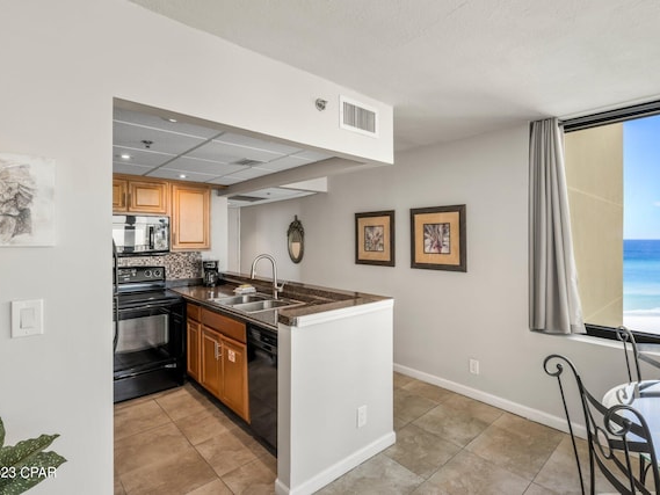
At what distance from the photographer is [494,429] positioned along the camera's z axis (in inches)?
108

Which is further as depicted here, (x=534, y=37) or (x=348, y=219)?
(x=348, y=219)

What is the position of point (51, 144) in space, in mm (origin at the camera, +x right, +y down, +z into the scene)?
(-1013, -376, 1334)

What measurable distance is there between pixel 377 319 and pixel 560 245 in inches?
60.3

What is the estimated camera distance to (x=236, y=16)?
62.3 inches

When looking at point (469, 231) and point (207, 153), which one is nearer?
point (207, 153)

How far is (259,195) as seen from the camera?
15.7 ft

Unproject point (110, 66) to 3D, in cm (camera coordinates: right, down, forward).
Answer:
(-87, -72, 145)

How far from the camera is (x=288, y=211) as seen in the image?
5768 mm

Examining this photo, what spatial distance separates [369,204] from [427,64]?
241cm

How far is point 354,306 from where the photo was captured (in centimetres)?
233

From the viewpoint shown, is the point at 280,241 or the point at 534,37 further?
the point at 280,241

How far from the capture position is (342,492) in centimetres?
208

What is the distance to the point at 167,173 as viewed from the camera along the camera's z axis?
3.60 meters

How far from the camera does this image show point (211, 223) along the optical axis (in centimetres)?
446

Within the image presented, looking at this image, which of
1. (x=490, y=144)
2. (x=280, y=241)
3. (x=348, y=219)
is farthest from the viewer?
(x=280, y=241)

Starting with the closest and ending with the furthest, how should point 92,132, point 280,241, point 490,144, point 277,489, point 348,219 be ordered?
1. point 92,132
2. point 277,489
3. point 490,144
4. point 348,219
5. point 280,241

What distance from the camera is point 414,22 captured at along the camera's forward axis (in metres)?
1.59

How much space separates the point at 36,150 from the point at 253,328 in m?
1.59

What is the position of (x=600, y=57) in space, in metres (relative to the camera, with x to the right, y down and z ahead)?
(1.45, -1.02, 1.84)

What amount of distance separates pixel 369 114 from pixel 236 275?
2651 millimetres

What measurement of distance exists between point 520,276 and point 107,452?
2990mm

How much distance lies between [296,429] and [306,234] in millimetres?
3513
